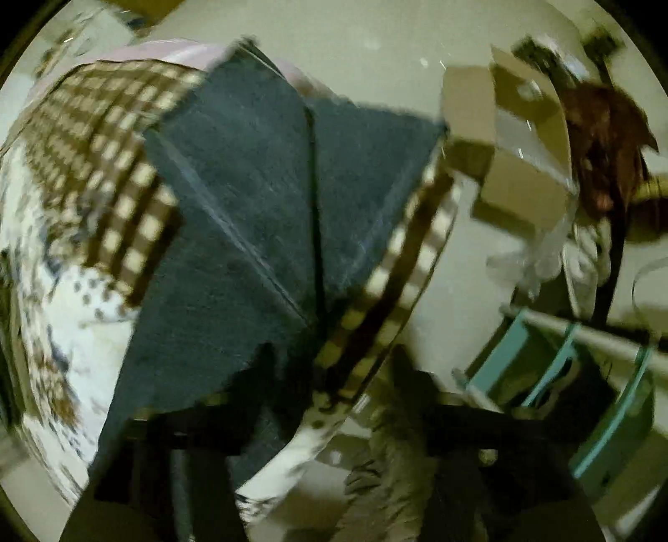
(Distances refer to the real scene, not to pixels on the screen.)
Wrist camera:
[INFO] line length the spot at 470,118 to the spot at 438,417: 66 centimetres.
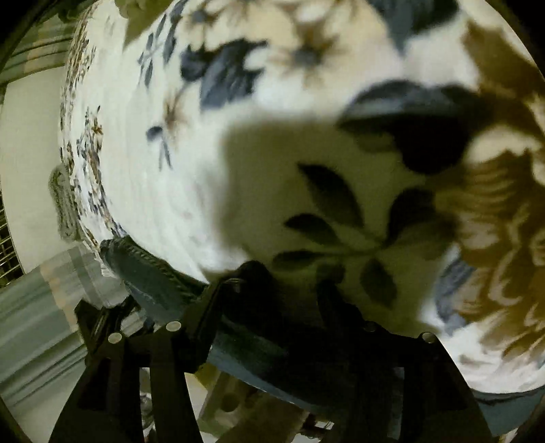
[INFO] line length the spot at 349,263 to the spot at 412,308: 4 centimetres.
